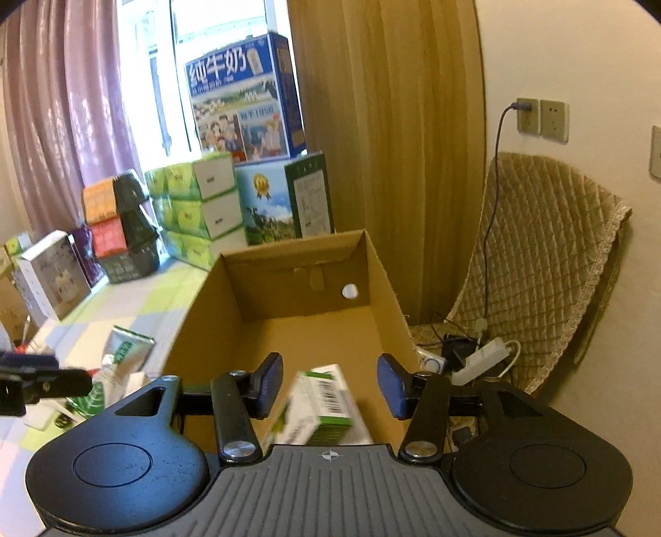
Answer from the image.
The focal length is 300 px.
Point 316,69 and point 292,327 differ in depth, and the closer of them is point 292,327.
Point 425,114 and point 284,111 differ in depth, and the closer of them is point 284,111.
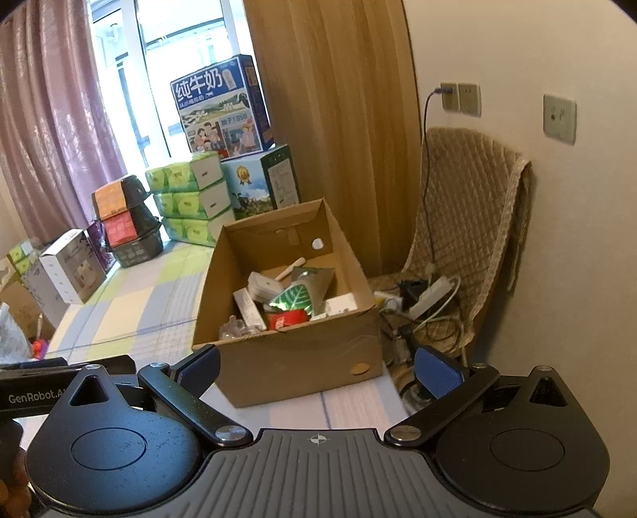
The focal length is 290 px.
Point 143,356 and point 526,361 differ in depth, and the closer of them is point 143,356.
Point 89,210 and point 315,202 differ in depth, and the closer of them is point 315,202.
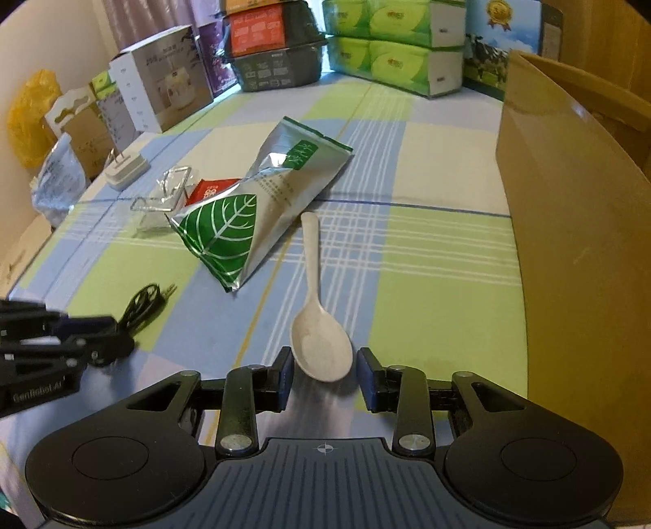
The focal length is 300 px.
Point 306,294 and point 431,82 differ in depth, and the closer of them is point 306,294.
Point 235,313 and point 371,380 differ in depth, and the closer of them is point 371,380.
